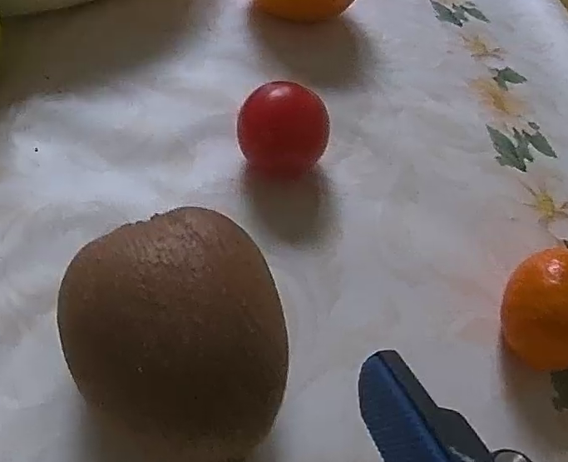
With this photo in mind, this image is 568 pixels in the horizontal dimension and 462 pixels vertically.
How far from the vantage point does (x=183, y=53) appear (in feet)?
0.669

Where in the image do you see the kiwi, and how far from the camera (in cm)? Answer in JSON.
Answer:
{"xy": [172, 333], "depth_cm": 10.0}

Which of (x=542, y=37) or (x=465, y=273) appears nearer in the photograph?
(x=465, y=273)

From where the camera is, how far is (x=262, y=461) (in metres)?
0.124

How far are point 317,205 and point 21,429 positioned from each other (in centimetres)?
11.5

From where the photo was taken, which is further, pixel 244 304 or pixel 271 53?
pixel 271 53

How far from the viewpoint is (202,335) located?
102 millimetres

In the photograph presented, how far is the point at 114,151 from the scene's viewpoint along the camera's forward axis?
0.170 metres

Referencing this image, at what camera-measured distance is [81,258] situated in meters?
0.112

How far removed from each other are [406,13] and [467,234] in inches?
5.33

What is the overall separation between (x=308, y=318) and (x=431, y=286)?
44 mm

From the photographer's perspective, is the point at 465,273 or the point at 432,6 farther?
the point at 432,6

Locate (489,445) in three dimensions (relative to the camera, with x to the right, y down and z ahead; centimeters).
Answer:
(6.4, 6.3, 13.5)

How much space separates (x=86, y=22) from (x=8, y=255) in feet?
0.408

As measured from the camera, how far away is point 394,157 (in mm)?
190

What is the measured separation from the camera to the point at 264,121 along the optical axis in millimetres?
159

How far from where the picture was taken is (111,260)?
10.8 centimetres

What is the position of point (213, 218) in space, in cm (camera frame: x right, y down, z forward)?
(-1.7, -0.3, 11.9)
